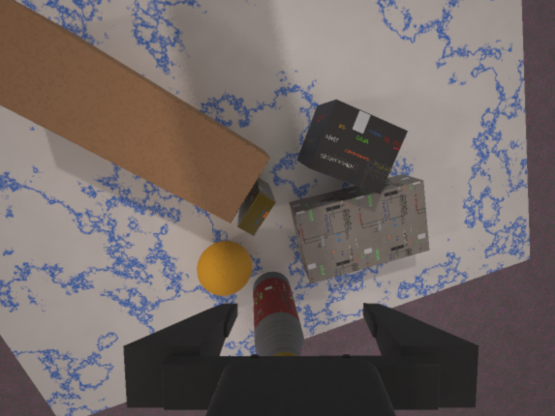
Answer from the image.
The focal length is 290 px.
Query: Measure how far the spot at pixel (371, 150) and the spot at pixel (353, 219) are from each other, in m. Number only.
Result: 0.078
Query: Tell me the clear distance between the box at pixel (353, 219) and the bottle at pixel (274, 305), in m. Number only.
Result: 0.025
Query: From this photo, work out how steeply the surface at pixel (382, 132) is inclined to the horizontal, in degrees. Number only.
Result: 0
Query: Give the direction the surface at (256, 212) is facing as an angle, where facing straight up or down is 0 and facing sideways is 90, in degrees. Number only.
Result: 1
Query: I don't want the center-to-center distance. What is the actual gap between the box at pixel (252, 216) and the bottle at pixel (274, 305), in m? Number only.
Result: 0.080
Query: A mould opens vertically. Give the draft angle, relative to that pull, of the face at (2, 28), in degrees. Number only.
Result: 90
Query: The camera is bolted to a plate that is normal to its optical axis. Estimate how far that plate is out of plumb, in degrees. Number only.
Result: 74
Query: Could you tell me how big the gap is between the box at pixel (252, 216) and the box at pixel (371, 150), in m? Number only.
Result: 0.040
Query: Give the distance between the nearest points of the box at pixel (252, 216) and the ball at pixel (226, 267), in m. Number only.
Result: 0.035
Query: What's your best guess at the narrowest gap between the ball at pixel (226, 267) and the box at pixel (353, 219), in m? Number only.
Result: 0.055
